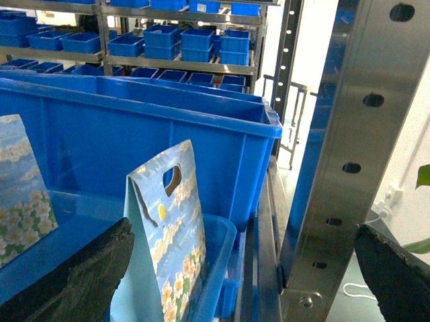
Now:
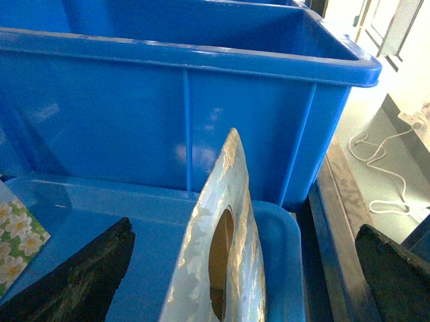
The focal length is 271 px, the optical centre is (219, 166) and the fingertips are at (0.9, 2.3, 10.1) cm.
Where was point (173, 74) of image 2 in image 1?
[163, 123]
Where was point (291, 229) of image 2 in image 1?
[231, 228]
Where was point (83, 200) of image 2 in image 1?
[85, 208]
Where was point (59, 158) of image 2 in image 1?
[77, 176]
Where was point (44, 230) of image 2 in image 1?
[55, 220]
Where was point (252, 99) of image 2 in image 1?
[211, 142]
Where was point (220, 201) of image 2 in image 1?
[173, 159]
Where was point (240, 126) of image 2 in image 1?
[205, 161]
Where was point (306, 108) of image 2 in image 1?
[241, 149]
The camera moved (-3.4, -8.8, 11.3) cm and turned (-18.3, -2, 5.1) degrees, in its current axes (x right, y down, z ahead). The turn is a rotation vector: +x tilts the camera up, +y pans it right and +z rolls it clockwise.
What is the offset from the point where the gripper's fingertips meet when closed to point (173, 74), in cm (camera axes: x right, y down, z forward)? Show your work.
In image 1: (163, 123)
Lens distortion: small
Without the rotation = (163, 123) rotated by (18.3, 2, -5.1) degrees = (159, 32)
Parallax in y = 32 - 74 = -42 px
Pixels from centre = 32 - 166 = -134 px
Depth = (focal length * move down - pixels from centre * move ahead) / parallax = (271 * (-8.8) - (-134) * 11.3) / (-42) = (-2384.8 - (-1514.2)) / (-42) = -870.6 / (-42) = 20.7 cm
Right of the camera = (x - centre x) * depth / focal length = (173 - 219) * 20.7 / 271 = -3.5 cm
Down from the camera = (y - centre y) * depth / focal length = (74 - 166) * 20.7 / 271 = -7.0 cm
Offset = (right, down, depth) - fingertips = (-3.5, -7.0, 20.7) - (0.9, 2.3, 10.1) = (-4.4, -9.3, 10.6) cm
Between the fingers? no
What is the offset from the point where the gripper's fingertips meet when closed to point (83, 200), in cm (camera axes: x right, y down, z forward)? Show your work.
In image 1: (85, 208)
Lens distortion: small
Without the rotation = (85, 208) rotated by (18.3, 2, -5.1) degrees = (98, 132)
Parallax in y = 132 - 200 = -68 px
Pixels from centre = 132 - 166 = -34 px
Depth = (focal length * move down - pixels from centre * move ahead) / parallax = (271 * (-8.8) - (-34) * 11.3) / (-68) = (-2384.8 - (-384.2)) / (-68) = -2000.6 / (-68) = 29.4 cm
Right of the camera = (x - centre x) * depth / focal length = (83 - 219) * 29.4 / 271 = -14.8 cm
Down from the camera = (y - centre y) * depth / focal length = (200 - 166) * 29.4 / 271 = 3.7 cm
Offset = (right, down, depth) - fingertips = (-14.8, 3.7, 29.4) - (0.9, 2.3, 10.1) = (-15.7, 1.4, 19.3) cm
Between the fingers? no
